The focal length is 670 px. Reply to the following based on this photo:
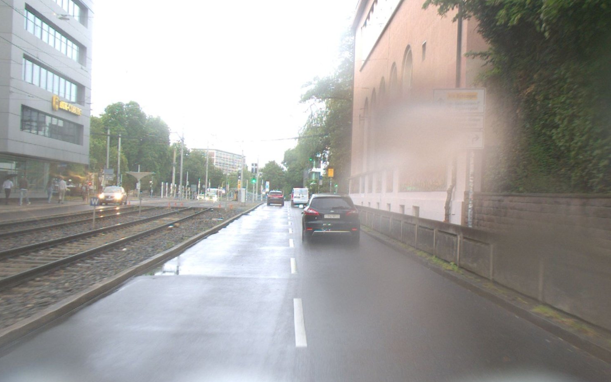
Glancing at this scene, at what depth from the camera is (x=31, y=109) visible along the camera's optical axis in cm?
4417

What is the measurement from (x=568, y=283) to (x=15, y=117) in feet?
131

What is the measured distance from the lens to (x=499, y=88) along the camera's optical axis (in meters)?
20.0

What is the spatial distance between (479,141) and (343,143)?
4821 cm

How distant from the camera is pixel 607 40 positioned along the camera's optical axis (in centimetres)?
1209

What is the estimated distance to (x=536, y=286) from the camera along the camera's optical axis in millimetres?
9053

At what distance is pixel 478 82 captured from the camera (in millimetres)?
20799

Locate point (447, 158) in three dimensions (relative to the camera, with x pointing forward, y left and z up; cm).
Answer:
(2262, -487, 107)

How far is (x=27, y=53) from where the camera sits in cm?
4313

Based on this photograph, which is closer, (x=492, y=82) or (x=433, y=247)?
(x=433, y=247)

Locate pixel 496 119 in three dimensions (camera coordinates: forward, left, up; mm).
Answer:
(20815, -6067, 2159)

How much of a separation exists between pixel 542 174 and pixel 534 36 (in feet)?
9.68

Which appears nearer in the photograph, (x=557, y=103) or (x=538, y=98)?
(x=557, y=103)

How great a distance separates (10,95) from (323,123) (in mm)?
42141

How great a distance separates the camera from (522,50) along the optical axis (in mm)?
15440

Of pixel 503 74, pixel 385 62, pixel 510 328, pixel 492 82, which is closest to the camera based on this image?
pixel 510 328

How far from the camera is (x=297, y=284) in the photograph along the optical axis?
11.2 meters

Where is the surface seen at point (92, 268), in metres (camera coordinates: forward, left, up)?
(12.64, 3.94, -1.37)

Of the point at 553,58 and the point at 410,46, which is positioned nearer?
the point at 553,58

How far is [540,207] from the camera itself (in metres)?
14.2

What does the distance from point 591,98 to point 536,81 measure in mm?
2575

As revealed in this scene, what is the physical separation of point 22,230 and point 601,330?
21.5m

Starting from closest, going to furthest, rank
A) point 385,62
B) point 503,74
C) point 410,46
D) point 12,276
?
point 12,276
point 503,74
point 410,46
point 385,62
